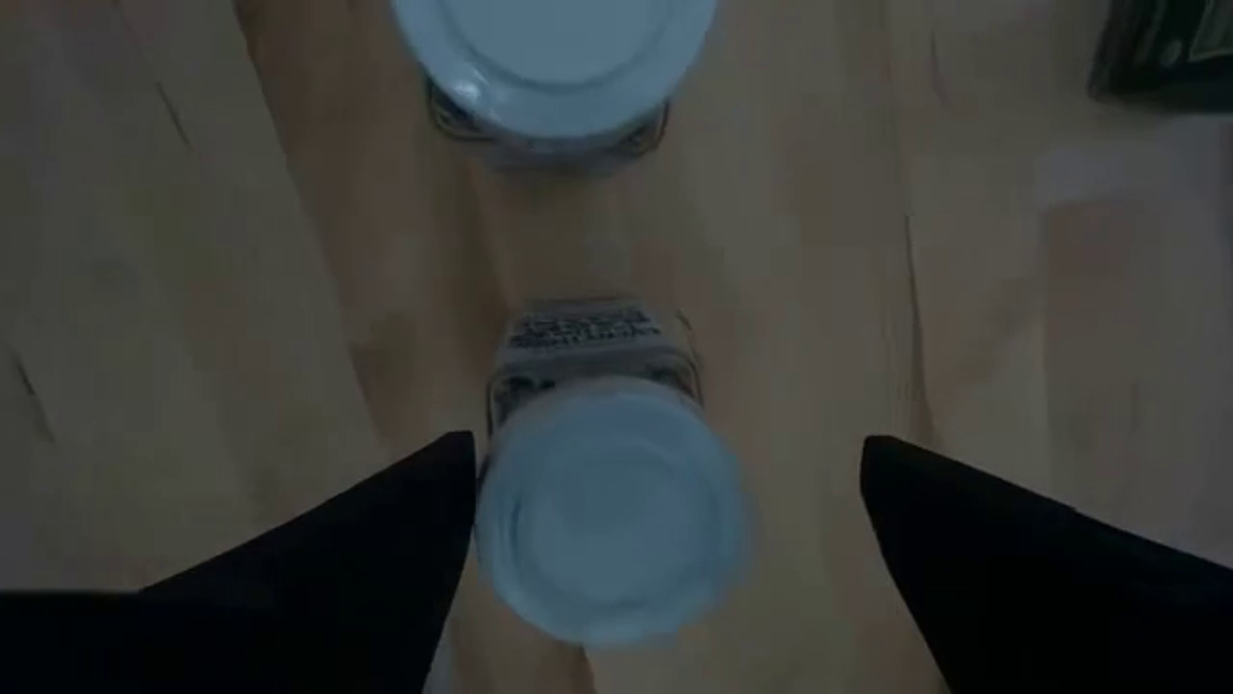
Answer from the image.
1. What's the actual width across the lid at (609, 527)?
1.7 in
